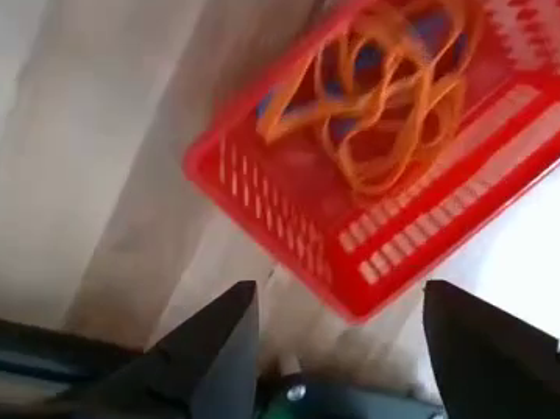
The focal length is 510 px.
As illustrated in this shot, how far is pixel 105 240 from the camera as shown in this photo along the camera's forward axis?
0.253 m

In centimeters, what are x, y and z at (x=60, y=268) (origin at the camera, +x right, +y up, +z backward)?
(-10.8, -2.9, -25.4)

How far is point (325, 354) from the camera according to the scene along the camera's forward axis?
322 millimetres

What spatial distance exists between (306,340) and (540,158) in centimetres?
17.2

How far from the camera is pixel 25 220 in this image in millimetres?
239

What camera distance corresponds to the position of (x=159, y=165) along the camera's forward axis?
242mm

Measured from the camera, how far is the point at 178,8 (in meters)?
0.214

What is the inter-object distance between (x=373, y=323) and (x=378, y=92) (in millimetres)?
158

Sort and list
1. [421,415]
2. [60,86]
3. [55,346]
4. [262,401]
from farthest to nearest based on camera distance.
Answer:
[421,415], [262,401], [55,346], [60,86]

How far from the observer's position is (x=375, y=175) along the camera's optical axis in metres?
0.257

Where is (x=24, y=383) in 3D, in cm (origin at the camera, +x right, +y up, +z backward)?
(-13.2, -9.0, -26.4)

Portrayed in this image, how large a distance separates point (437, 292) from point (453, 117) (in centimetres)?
17.0

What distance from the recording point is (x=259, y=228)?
0.204 metres

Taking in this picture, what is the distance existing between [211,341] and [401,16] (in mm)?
189

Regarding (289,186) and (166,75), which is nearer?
(166,75)

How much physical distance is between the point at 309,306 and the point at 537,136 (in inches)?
6.11

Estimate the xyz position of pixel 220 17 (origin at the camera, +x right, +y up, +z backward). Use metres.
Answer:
(-0.025, 0.083, -0.219)

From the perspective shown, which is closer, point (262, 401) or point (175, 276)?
point (175, 276)

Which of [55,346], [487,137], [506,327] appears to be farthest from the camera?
[55,346]

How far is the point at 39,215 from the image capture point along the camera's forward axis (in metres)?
0.240

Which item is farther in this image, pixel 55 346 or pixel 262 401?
pixel 262 401

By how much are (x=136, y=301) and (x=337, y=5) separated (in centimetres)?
18.0

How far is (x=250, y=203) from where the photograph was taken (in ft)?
0.696
